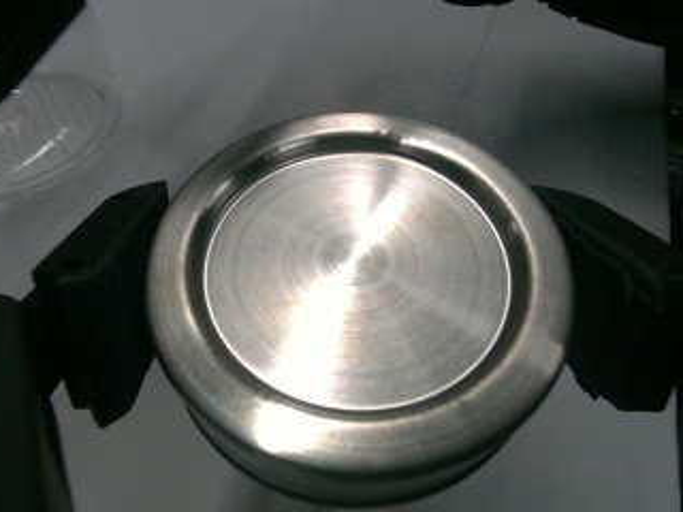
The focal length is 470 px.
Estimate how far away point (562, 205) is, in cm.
9.2
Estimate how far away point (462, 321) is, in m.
0.076
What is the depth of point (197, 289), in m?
0.079
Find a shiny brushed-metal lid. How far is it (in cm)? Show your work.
Location: (359, 274)
Edge pixels: (150, 295), (568, 295)
Apparent span = 568 - 150 = 418 px
Physical span ≈ 6.9 cm
Depth = focal length · physical span / apparent span = 470 · 6.9 / 418 = 7.8 cm
